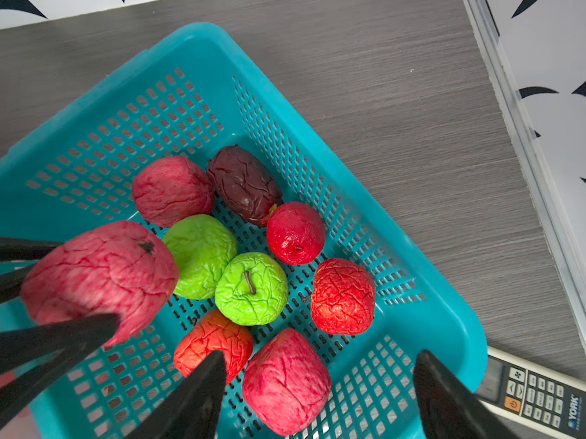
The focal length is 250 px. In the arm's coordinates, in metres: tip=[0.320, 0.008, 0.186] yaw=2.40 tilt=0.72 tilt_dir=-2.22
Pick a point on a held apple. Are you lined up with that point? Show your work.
Held apple: pixel (99, 273)
Going straight down, the gripper lands at: (340, 322)
Gap right in the picture ~ -0.118 m
Gap up in the picture ~ 0.032 m
Picture right, in the arm's axes = (cos(yaw), sin(yaw)) = (cos(2.40), sin(2.40)) = (-0.737, 0.675)
Picture up, in the arm's axes = (-sin(yaw), cos(yaw)) = (-0.675, -0.737)
Move = gap right * picture right + gap up * picture up = -0.118 * (-0.737, 0.675) + 0.032 * (-0.675, -0.737) = (0.065, -0.103) m
Goal = tip + move = (0.320, 0.008) + (0.065, -0.103) = (0.385, -0.095) m
Length of the move = sqrt(0.065**2 + (-0.103)**2) = 0.122 m
Lined up (within 0.02 m)? 0.122 >= 0.02, so no
